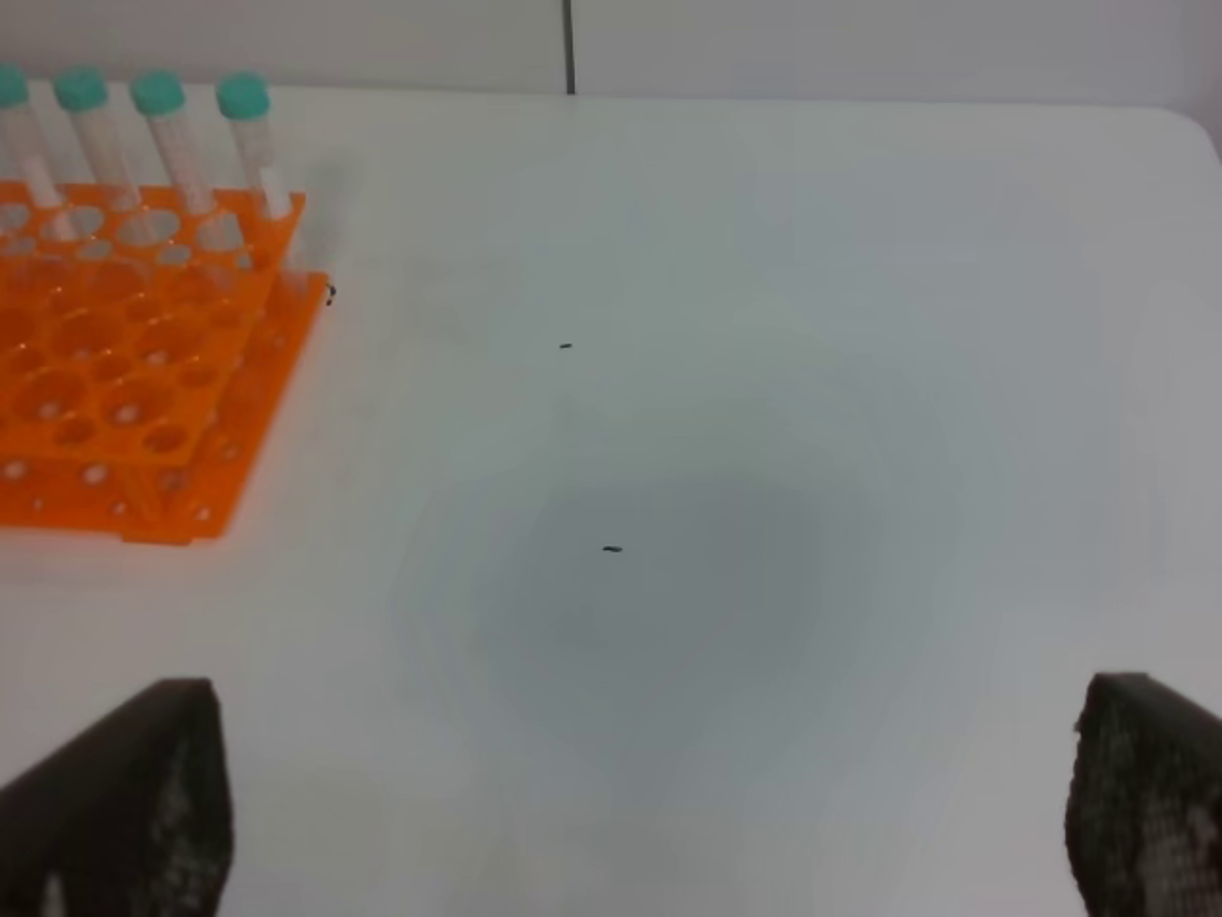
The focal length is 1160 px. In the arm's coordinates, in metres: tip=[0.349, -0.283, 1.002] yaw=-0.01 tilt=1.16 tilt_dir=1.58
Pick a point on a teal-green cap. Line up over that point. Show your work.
Teal-green cap: pixel (243, 90)
Spot straight below the gripper: below the image
Offset right in the image ≈ -0.148 m
Offset up in the image ≈ 0.382 m
Image right, in the arm's axes = (cos(yaw), sin(yaw)) = (cos(-0.01), sin(-0.01)) = (1.000, -0.010)
Image up, in the arm's axes = (-sin(yaw), cos(yaw)) = (0.010, 1.000)
Move = offset right × image right + offset up × image up = -0.148 × (1.000, -0.010) + 0.382 × (0.010, 1.000) = (-0.144, 0.383) m
Target = tip + move = (0.349, -0.283) + (-0.144, 0.383) = (0.205, 0.100) m
Distance to move = √((-0.144)² + 0.383²) = 0.409 m
Lined up to begin with (within 0.02 m)? 0.409 ≥ 0.02, so no
